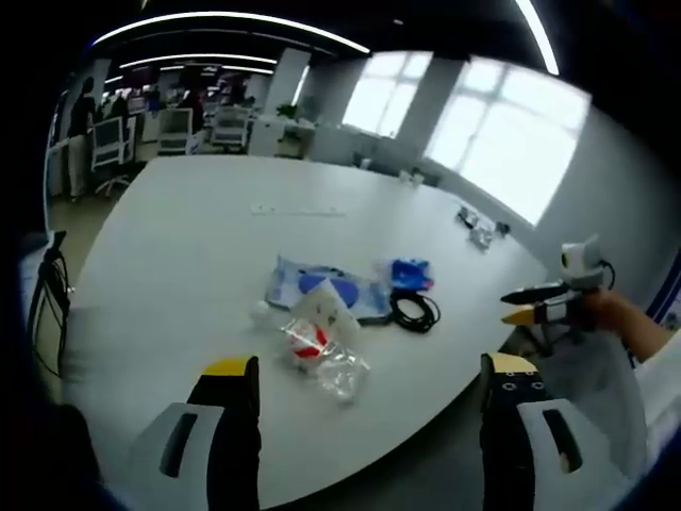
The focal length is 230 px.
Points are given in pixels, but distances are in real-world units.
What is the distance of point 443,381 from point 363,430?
0.547ft

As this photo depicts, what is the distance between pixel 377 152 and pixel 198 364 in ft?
9.02

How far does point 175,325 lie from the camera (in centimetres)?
23.0

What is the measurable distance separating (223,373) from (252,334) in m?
0.23

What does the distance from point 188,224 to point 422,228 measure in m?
0.78

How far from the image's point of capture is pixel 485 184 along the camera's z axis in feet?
7.25

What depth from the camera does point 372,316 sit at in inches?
14.69

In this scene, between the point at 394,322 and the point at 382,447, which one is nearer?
the point at 382,447

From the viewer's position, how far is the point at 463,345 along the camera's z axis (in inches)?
16.13

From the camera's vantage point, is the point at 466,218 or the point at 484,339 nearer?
the point at 484,339

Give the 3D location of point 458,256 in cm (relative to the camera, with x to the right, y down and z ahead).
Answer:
(34.4, -2.4, 77.0)

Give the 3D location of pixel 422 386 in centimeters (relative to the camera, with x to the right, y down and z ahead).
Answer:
(9.3, 19.3, 30.6)

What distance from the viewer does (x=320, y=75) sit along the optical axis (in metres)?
4.20

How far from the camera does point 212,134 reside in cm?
204.3

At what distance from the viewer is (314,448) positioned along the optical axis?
18.8 cm

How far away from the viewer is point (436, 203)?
1.30 metres

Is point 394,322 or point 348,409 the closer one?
point 348,409
